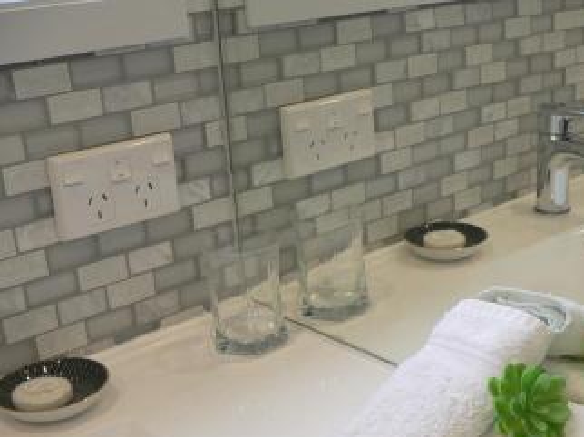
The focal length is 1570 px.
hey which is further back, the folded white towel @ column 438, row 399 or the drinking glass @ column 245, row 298 The drinking glass sits farther back.
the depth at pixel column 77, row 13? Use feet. Somewhere near 3.9 ft.
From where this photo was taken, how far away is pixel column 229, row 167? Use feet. 4.4 ft or so.
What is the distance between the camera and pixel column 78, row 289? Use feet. 4.1 ft.
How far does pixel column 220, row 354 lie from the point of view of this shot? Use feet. Estimated at 4.3 ft.
